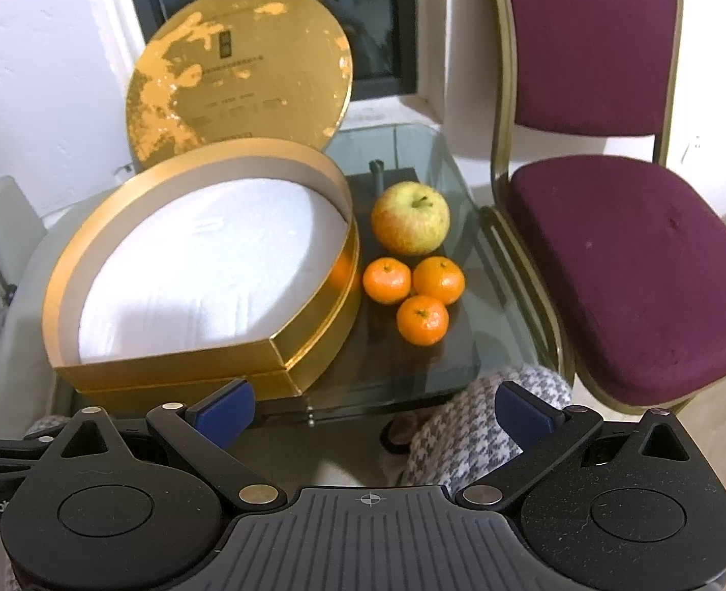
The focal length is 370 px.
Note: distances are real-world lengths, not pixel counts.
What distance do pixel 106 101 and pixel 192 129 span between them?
19.3 centimetres

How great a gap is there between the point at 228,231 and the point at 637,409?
1.645ft

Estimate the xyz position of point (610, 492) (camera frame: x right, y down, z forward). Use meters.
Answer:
(0.044, 0.035, 0.050)

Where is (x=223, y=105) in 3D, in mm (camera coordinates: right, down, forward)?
(-203, -273, 475)

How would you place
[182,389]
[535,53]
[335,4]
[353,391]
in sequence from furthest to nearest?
[335,4] → [535,53] → [353,391] → [182,389]

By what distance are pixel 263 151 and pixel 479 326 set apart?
0.340 meters

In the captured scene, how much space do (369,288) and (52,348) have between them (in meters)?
0.328

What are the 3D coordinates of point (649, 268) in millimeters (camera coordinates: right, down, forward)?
(341, -33, 360)

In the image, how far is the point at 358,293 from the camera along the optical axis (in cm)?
35.7

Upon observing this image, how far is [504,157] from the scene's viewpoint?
0.519 meters

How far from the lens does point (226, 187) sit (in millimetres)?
490

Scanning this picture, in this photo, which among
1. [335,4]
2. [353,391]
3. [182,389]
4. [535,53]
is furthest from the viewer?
[335,4]

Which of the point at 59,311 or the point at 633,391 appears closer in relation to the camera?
the point at 633,391

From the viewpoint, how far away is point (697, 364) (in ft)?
0.924

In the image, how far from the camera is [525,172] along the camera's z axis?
486 mm

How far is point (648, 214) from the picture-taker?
1.361 ft

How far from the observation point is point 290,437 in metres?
0.702

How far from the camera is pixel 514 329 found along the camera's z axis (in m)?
0.377

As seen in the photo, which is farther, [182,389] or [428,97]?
[428,97]

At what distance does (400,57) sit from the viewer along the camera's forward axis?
0.601 m

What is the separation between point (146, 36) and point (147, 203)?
1.105ft

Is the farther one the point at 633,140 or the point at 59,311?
the point at 633,140

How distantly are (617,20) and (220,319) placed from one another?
0.690 metres
